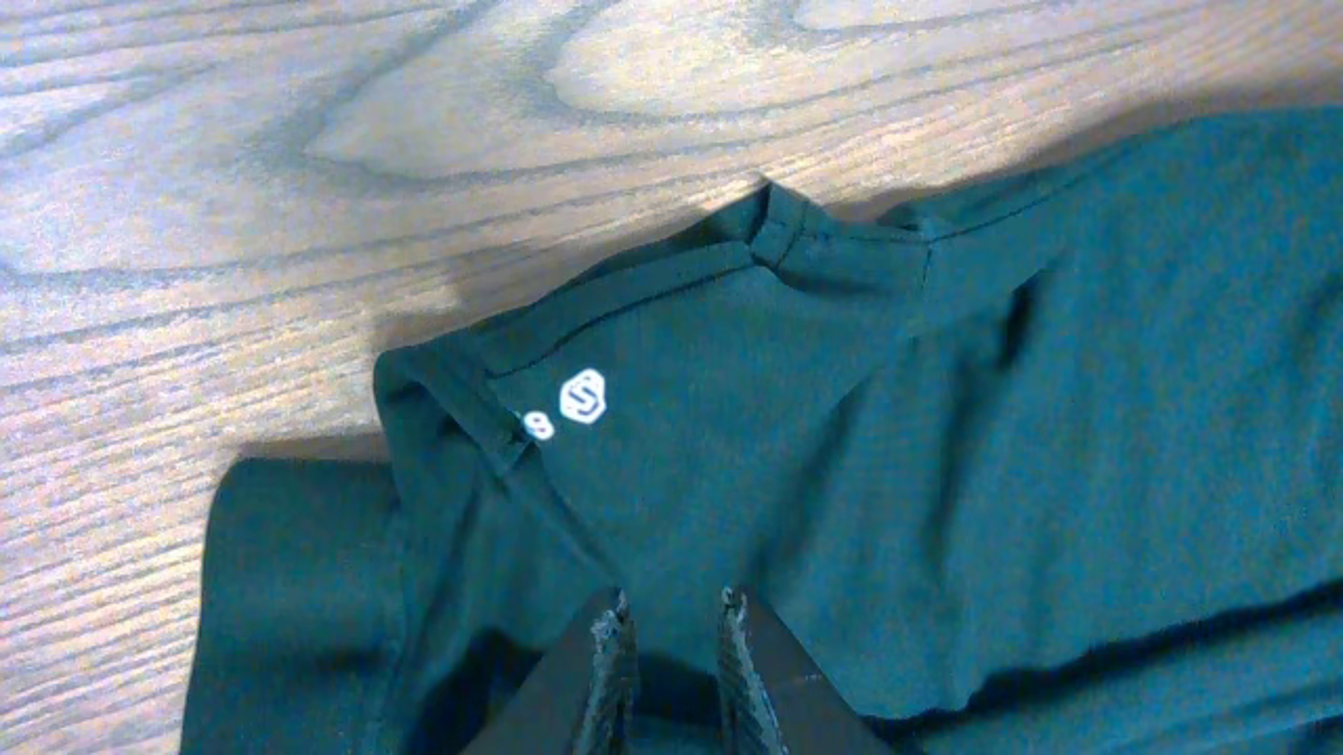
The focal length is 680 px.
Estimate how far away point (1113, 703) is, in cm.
26.3
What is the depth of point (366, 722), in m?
0.21
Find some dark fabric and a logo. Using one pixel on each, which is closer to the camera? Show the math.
Dark fabric: at (968, 428), depth ≈ 27.3 cm
Logo: at (584, 386), depth ≈ 22.5 cm
Compare the depths: 22.5 < 27.3
Answer: logo
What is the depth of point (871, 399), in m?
0.27
